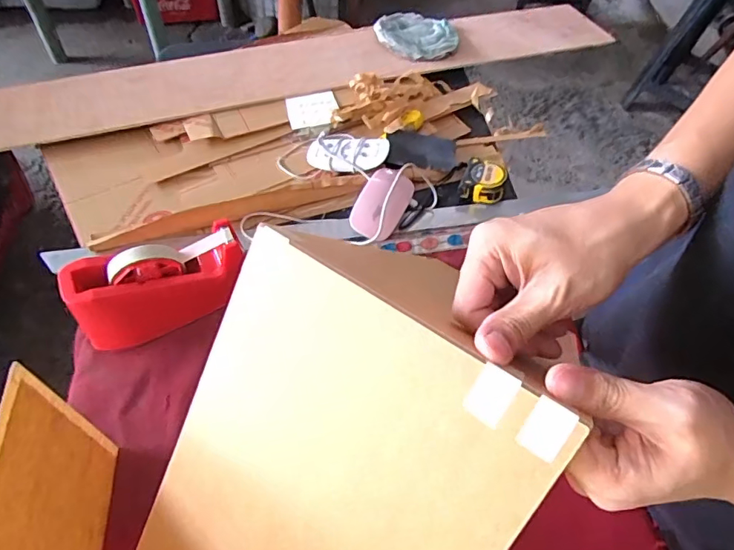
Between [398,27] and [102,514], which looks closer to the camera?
[102,514]

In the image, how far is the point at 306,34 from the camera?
3.278 feet

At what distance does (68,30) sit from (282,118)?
195.4 cm

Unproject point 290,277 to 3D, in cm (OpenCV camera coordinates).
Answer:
(-4.4, 0.2, 28.7)

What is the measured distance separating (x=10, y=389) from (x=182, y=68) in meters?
0.72

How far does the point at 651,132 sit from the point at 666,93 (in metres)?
0.35

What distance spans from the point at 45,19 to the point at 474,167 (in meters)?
2.47

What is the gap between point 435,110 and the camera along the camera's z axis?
863 mm

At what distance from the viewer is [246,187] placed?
0.76 meters

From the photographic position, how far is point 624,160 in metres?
1.92

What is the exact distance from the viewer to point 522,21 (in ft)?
3.48

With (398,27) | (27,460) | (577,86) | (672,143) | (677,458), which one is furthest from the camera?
(577,86)

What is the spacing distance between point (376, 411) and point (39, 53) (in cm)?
281.7

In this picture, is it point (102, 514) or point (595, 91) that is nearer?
point (102, 514)

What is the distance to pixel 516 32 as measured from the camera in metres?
1.02

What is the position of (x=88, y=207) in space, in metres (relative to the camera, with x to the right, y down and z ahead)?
(-0.418, -0.101, 0.740)

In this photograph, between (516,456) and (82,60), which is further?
(82,60)

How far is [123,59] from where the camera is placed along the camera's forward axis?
2080 mm

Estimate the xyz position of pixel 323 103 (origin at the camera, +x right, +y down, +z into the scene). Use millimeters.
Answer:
(-76, -297, 852)

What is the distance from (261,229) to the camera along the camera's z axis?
0.29 meters

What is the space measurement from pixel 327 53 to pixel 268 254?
0.80 meters

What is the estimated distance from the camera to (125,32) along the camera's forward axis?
234.3cm

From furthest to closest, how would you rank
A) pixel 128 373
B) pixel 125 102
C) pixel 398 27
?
pixel 398 27
pixel 125 102
pixel 128 373
